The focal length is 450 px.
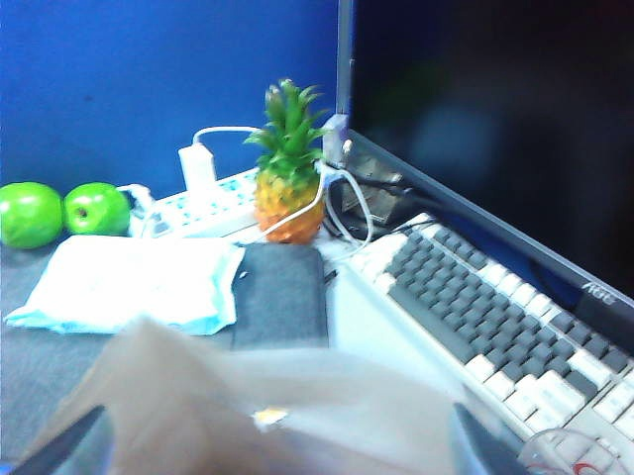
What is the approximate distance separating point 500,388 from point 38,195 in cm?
56.6

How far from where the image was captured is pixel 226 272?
0.54 m

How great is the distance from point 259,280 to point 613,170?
39.0cm

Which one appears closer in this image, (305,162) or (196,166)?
(305,162)

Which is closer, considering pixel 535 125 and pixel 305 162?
pixel 535 125

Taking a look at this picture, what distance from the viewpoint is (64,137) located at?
575mm

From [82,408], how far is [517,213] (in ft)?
1.12

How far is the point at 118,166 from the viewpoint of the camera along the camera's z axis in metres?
0.63

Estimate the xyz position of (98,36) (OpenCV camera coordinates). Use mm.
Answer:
(-265, -237, 535)

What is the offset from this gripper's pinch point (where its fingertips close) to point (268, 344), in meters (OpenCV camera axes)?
(-0.049, 0.081, 0.392)

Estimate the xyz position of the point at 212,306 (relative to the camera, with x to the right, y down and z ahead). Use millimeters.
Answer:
(-119, 76, 488)

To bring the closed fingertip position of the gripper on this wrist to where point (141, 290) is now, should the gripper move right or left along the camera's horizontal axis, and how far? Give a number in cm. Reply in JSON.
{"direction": "left", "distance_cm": 18.9}

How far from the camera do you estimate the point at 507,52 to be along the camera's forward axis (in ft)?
1.08

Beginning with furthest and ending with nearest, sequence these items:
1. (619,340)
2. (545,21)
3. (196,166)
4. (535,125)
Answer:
(196,166)
(619,340)
(535,125)
(545,21)

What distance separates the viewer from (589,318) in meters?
0.47

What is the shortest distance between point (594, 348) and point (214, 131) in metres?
0.56

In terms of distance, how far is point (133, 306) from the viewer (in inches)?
18.86

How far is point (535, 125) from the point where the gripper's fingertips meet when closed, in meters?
0.32

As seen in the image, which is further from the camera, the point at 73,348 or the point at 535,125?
the point at 73,348

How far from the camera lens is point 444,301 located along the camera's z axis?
1.684 ft

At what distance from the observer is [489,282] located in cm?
52.1

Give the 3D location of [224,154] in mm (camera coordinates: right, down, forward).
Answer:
(-157, -130, 718)

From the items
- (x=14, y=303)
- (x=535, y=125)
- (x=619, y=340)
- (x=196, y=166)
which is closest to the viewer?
(x=535, y=125)

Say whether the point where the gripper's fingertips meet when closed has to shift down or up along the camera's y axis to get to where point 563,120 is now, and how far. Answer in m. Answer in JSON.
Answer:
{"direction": "up", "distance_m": 0.118}

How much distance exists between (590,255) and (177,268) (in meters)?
0.41

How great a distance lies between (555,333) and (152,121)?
56.4 cm

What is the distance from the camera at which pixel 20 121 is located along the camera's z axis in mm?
538
